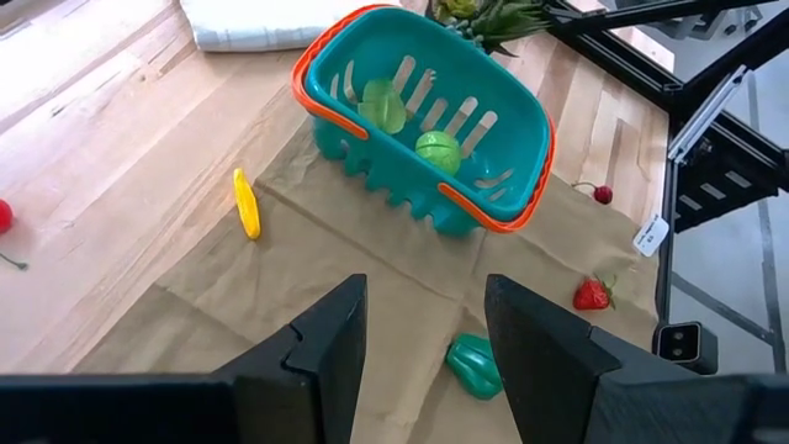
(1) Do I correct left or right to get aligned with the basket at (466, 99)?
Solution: Right, that's it.
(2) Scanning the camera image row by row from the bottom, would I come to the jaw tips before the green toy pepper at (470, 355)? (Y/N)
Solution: N.
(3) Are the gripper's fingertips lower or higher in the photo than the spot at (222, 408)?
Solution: The gripper's fingertips are higher in the photo.
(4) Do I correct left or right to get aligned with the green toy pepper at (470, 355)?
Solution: Right, that's it.
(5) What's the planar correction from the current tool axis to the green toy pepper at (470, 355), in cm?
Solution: It's 5.1cm right and 16.2cm down.
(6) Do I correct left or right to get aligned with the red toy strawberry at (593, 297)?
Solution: Right, that's it.
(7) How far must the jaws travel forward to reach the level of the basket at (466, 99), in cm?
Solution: About 34.9cm, forward only.
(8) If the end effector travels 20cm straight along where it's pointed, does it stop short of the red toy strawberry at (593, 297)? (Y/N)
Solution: Y
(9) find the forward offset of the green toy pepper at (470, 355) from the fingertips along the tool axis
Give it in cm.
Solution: I'd say 18.2cm.
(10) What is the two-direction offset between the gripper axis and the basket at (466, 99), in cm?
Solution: You'd move 6.3cm right and 3.7cm up.
